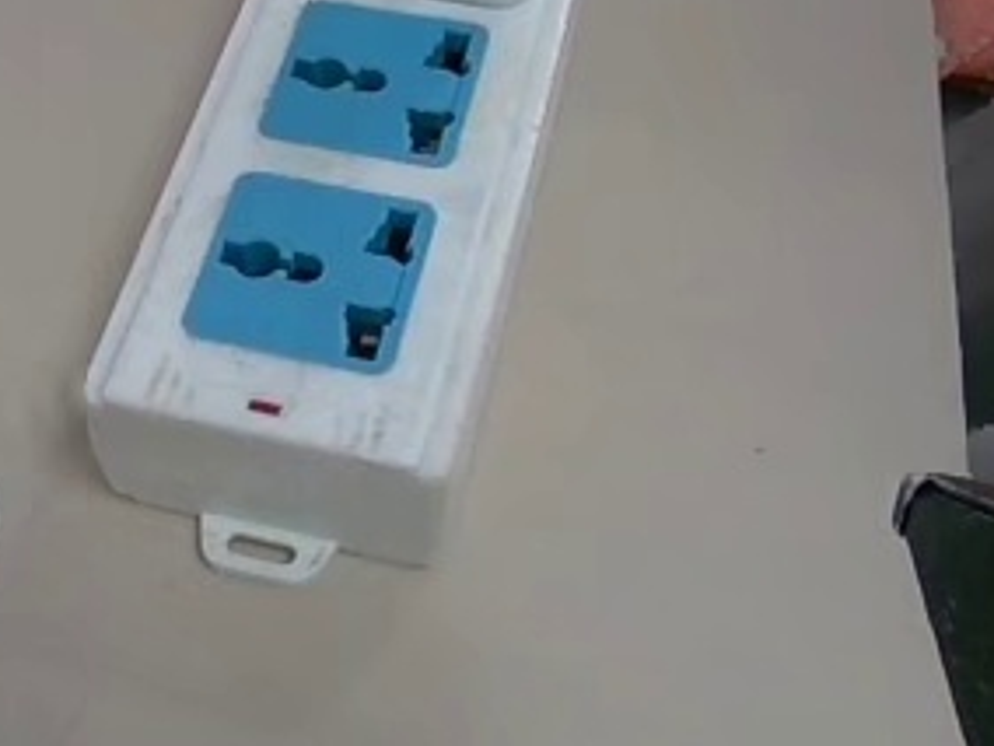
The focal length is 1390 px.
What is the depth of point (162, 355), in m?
0.22
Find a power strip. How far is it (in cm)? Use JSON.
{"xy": [299, 344], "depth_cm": 21.6}
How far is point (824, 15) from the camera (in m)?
0.29
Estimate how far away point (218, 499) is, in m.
0.23
